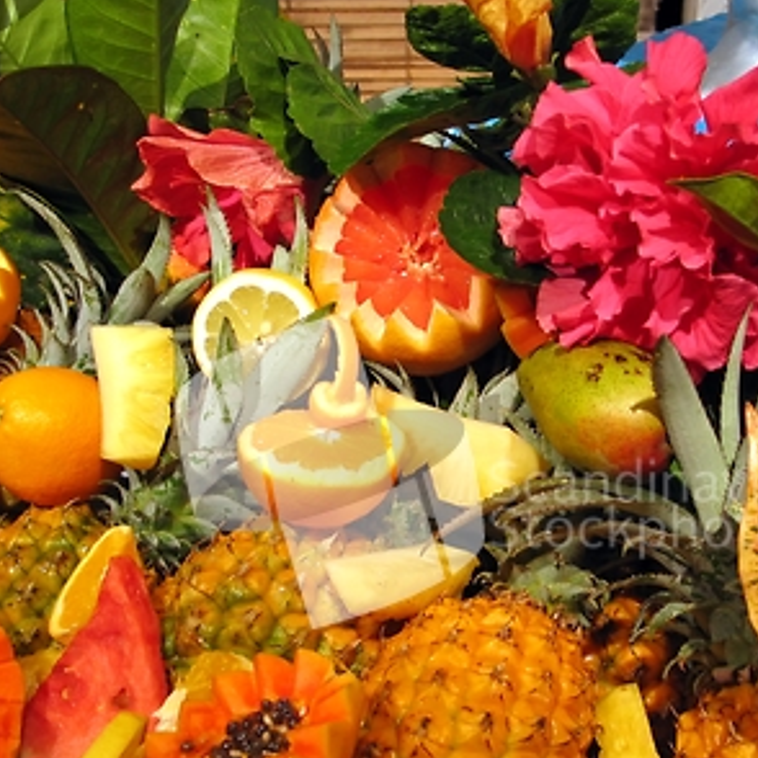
The real-world distance between the spot at pixel (418, 261) and the spot at pixel (27, 738) is approximately 306 millimeters.
The spot at pixel (418, 261) is at a depth of 820 millimeters.
Depth-wise, of the pineapple at (475, 733) and the spot at pixel (96, 488), the nearer is the pineapple at (475, 733).
Relative to the camera, the watermelon wedge at (99, 674) sits at a depth of 719 millimeters.
